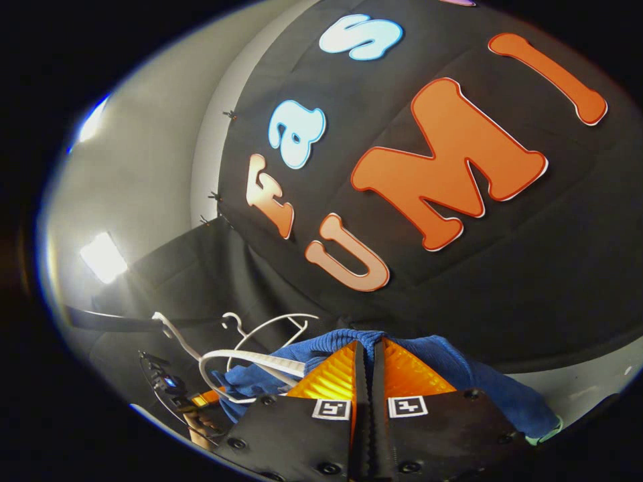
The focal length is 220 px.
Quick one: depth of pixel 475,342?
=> Approximately 0.574 meters
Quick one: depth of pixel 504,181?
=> Approximately 0.299 meters
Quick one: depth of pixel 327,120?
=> Approximately 0.492 meters
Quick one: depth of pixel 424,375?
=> Approximately 0.078 meters
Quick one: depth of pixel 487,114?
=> Approximately 0.250 meters
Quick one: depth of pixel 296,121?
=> Approximately 0.558 meters
